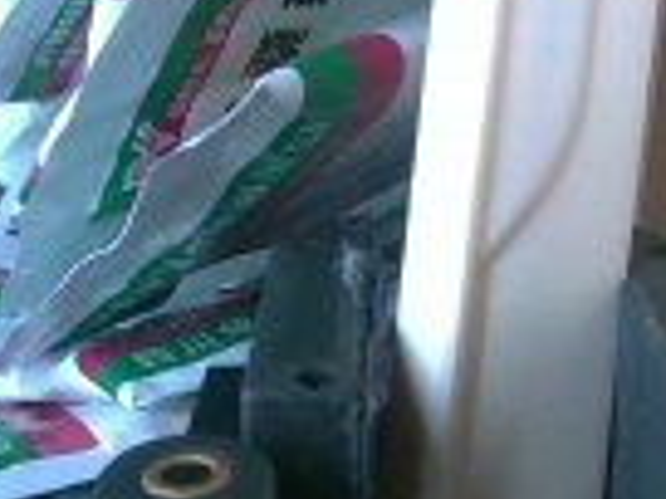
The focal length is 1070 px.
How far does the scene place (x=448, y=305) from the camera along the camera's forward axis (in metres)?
0.085

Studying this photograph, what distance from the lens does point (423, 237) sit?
0.088 metres

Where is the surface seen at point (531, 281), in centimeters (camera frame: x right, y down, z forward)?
(1.6, 0.3, 8.6)

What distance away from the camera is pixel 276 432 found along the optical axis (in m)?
0.077

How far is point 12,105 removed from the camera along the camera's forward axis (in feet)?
0.547

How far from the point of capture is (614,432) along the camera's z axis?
88 millimetres

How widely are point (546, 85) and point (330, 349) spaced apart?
28 millimetres

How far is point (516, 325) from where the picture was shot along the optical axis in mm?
86

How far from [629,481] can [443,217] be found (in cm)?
2.6

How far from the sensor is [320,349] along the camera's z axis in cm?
8.5

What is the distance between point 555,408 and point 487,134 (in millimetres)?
23

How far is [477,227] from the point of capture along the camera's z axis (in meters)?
0.085

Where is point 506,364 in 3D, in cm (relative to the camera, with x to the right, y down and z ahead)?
(1.4, 0.9, 8.5)

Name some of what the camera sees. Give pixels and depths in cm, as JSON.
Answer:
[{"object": "cream plastic box wall", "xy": [506, 183], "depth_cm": 8.5}]
